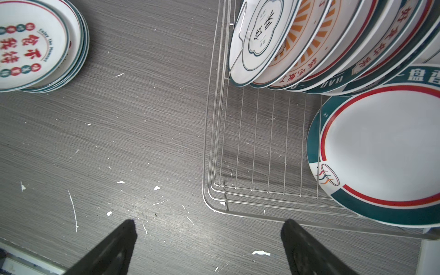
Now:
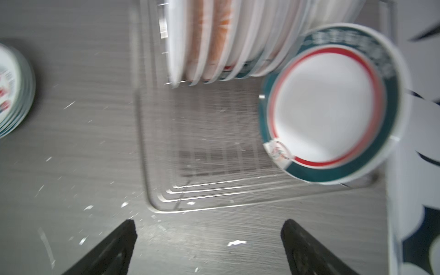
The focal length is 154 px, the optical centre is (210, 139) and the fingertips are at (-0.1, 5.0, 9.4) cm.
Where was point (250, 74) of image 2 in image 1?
[322, 91]
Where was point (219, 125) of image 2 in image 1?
[266, 133]
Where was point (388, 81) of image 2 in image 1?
out of view
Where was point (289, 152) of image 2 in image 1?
[337, 179]
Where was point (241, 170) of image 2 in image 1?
[280, 183]
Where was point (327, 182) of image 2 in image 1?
[385, 222]
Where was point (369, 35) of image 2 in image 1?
out of view
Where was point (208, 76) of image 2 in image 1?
[278, 84]
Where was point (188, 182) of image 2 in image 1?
[224, 181]
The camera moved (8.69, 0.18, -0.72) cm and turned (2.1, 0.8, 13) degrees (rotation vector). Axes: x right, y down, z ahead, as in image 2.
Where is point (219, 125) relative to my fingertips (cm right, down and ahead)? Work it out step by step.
Match in image 1: (266, 133)
Lens distortion: small
With the camera's turn undone = (266, 133) rotated by (-2.1, -0.8, -13) degrees = (261, 127)
Shift in x = 261 - 219 = 42 px
Pixels from centre = 261 - 210 = 51 px
Depth = (focal length × move right - pixels from centre × move ahead) / shift = (154 × 8.69 - 51 × (-0.72)) / 42 = (1338.26 - (-36.72)) / 42 = 1374.98 / 42 = 32.7 cm
Right of the camera ≈ 2.0 cm
Down from the camera ≈ -2.8 cm
From the fingertips = (right, down, depth) - fingertips = (2.0, -2.8, 32.7) - (-0.1, 5.0, 9.4) = (2.1, -7.8, 23.3) cm
Between the fingers? no
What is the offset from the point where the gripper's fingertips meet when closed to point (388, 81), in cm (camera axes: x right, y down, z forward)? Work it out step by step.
Match in image 1: out of view, so can't triangulate
Depth by eye ≈ 15.4 cm
Right of the camera ≈ 17.9 cm
Down from the camera ≈ -5.5 cm
From the fingertips = (right, down, depth) - fingertips = (17.9, -5.5, 15.4) - (-0.1, 5.0, 9.4) = (18.0, -10.5, 6.0) cm
Between the fingers? no
